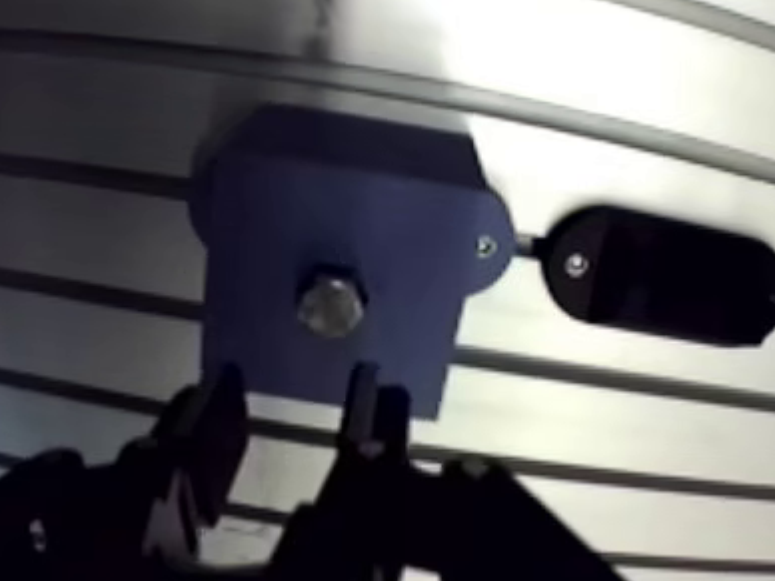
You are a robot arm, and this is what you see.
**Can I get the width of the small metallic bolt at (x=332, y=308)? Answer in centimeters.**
1.7 centimeters

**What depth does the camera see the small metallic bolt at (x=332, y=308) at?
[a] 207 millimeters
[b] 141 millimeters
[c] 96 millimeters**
a

